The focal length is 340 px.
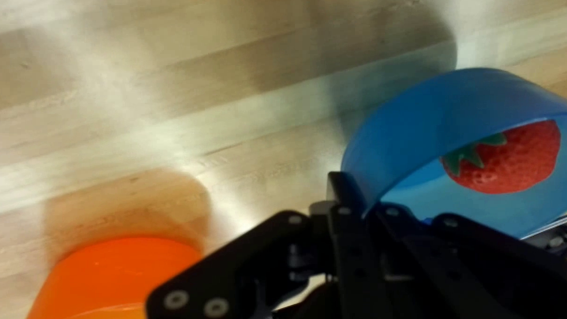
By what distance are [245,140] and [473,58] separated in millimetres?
129

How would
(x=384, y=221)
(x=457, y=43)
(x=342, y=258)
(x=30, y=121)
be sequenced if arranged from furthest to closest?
(x=457, y=43) > (x=30, y=121) > (x=384, y=221) > (x=342, y=258)

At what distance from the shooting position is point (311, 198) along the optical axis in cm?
23.2

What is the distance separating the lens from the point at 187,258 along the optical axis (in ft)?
0.725

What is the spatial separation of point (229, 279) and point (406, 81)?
0.457ft

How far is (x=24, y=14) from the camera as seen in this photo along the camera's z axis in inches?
4.54

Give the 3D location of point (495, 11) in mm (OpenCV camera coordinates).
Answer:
(102, -72, 164)

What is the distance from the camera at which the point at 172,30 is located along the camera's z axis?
0.431 feet

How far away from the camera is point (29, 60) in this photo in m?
0.126

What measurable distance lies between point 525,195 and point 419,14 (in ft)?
0.379

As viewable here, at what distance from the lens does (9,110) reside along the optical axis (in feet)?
0.451

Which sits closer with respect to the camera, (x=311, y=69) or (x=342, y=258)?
(x=342, y=258)

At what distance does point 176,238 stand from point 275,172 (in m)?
0.080

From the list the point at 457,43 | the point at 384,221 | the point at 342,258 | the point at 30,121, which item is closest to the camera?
the point at 342,258

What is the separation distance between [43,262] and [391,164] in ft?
0.685

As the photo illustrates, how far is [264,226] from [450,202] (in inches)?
5.88

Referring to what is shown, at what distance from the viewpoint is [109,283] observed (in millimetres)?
183

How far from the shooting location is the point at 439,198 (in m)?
0.217

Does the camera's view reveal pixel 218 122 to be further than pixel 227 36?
Yes

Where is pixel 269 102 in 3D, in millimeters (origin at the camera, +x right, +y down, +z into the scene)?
(-7, -27, 166)

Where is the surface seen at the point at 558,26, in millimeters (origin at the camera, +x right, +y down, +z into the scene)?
(148, -71, 184)

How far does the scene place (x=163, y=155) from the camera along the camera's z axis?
0.173m
